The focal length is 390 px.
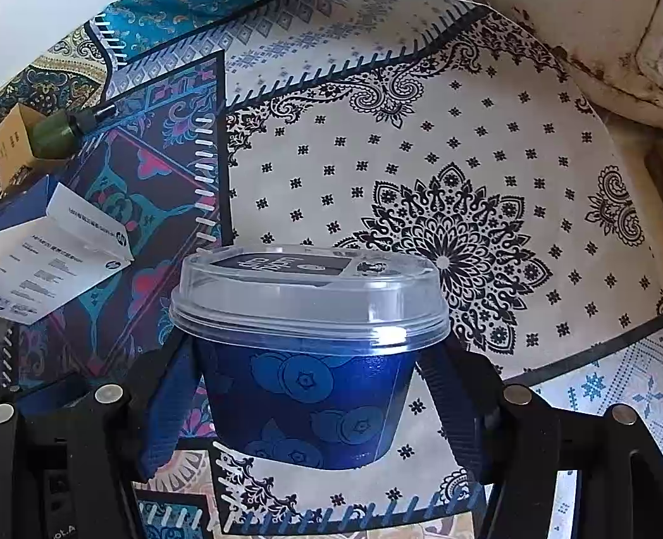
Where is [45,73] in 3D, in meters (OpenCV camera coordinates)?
(-0.289, -0.189, 0.276)

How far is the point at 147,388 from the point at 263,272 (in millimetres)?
41

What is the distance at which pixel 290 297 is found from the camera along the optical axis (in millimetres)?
91

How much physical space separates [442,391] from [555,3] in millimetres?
180

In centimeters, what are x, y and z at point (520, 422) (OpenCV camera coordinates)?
(4.0, 3.3, 7.1)

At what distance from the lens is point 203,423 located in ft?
0.606

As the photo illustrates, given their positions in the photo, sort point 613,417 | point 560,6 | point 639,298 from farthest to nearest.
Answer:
point 639,298 → point 560,6 → point 613,417

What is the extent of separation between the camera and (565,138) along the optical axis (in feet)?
0.604

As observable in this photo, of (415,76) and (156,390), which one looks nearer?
(156,390)

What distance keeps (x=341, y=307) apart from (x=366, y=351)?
0.46 inches

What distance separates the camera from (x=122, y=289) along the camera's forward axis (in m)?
0.219

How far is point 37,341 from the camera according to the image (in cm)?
22.3

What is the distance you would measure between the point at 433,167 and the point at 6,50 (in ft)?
1.412

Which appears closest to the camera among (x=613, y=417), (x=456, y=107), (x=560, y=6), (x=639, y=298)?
(x=613, y=417)

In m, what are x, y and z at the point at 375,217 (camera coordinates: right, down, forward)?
(0.023, -0.026, 0.198)

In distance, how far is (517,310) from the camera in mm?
169

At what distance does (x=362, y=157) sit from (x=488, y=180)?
7.1 cm

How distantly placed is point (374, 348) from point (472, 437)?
31 mm

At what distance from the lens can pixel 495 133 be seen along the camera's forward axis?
7.76 inches

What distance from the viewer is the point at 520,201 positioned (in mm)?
183

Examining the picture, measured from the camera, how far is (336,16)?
0.248 metres

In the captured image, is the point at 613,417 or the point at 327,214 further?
the point at 327,214
